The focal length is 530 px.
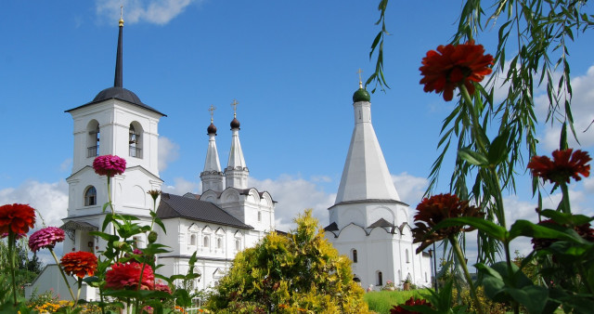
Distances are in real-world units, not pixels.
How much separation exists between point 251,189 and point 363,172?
778cm

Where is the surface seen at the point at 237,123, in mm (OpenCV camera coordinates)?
(-4564, -2583, 40375)

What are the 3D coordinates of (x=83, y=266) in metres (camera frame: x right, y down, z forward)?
(-1.12, 0.57, 2.79)

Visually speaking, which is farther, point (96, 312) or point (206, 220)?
point (206, 220)

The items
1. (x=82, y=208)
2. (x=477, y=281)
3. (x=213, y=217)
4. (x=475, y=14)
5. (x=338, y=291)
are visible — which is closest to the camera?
(x=477, y=281)

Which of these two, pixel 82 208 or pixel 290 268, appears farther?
pixel 82 208

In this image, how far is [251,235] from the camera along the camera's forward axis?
35.4m

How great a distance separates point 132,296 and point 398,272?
1262 inches

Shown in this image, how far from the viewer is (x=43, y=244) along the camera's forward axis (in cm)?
312

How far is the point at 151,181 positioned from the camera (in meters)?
27.7

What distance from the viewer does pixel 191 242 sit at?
98.8 feet

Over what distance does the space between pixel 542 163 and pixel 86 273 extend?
238 centimetres

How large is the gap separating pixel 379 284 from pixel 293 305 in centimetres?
2777

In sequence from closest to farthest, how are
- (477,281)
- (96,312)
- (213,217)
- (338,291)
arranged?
(477,281) < (338,291) < (96,312) < (213,217)

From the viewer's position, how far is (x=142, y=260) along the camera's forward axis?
2.47 meters

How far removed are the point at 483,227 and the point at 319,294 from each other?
506 centimetres

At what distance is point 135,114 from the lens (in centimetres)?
2738

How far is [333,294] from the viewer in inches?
255

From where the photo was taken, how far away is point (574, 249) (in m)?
1.29

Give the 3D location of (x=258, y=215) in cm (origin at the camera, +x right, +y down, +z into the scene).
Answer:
(-269, 412, 3703)

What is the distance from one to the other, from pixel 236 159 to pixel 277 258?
3223cm

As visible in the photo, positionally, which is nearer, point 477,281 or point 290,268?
point 477,281

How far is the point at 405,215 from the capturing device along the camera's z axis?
3500cm
